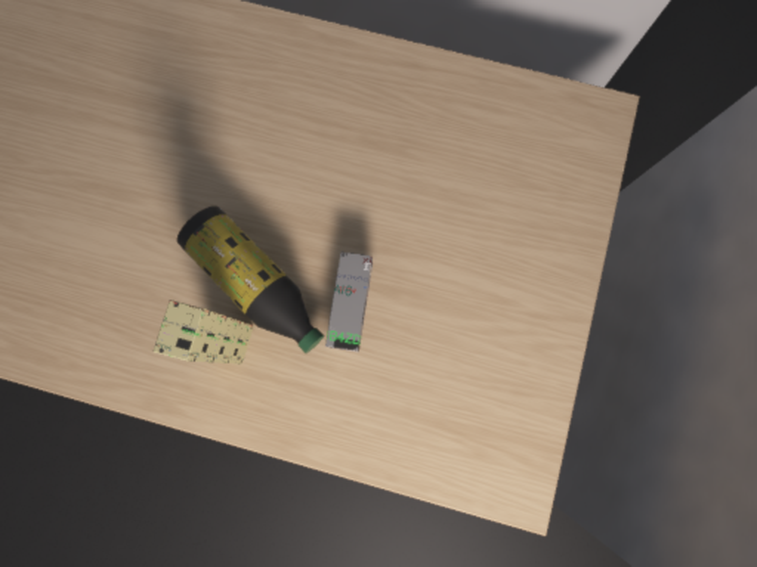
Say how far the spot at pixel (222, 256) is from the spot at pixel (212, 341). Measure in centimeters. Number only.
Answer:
12.2
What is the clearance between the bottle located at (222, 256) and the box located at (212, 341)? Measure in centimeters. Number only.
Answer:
0.6
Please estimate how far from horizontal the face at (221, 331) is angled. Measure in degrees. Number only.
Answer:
90
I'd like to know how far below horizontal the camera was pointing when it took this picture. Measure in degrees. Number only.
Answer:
81
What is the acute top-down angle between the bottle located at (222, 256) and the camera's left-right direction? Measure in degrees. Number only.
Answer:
45
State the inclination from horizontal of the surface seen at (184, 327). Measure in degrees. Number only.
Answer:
0
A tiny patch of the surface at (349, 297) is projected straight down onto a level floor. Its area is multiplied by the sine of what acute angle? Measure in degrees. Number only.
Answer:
90
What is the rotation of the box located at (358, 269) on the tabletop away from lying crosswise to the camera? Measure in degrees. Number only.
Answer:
81
